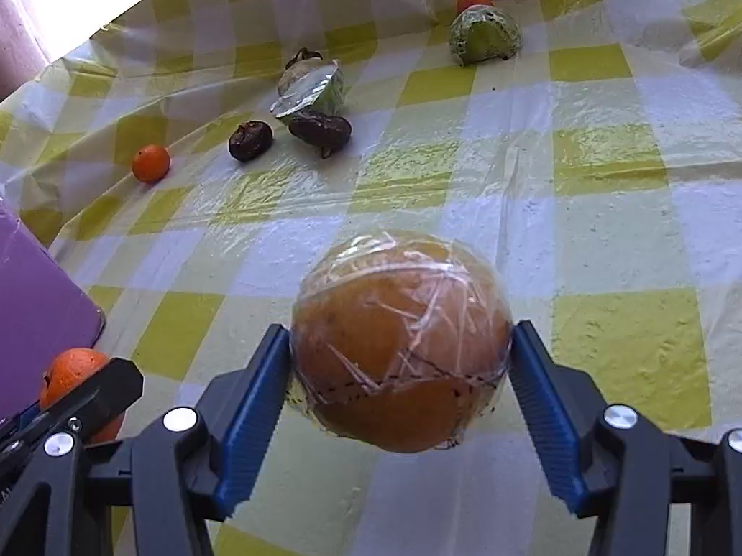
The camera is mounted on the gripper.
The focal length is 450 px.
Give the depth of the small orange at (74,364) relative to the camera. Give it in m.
0.136 m from the camera.
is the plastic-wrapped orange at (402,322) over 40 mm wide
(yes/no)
Yes
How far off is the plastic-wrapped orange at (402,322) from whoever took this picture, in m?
The camera is 0.098 m from the plastic-wrapped orange at (402,322).
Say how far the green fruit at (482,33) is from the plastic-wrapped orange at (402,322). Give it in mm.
282 mm
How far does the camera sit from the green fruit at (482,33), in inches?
That's 12.4 in.
